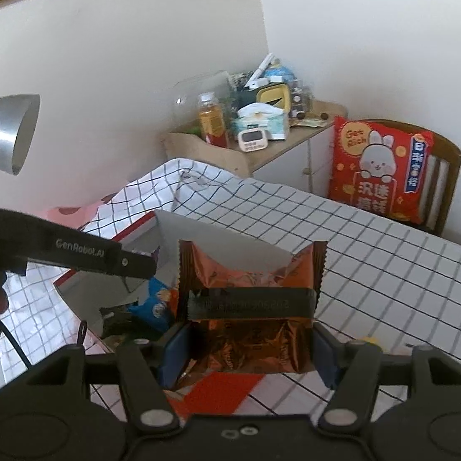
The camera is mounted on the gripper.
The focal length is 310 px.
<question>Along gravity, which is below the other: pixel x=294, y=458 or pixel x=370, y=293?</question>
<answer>pixel x=370, y=293</answer>
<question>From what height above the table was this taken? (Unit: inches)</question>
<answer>13.3</answer>
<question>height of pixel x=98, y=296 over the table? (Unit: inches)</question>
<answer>1.5</answer>
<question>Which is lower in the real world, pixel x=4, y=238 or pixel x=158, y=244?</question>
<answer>pixel x=158, y=244</answer>
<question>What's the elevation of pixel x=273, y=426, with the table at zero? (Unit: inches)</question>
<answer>10.9</answer>
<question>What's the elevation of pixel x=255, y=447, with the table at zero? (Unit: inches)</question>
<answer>11.0</answer>
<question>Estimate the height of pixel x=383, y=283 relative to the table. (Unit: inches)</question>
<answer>0.0</answer>
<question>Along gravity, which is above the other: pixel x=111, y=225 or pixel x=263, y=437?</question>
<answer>pixel x=263, y=437</answer>
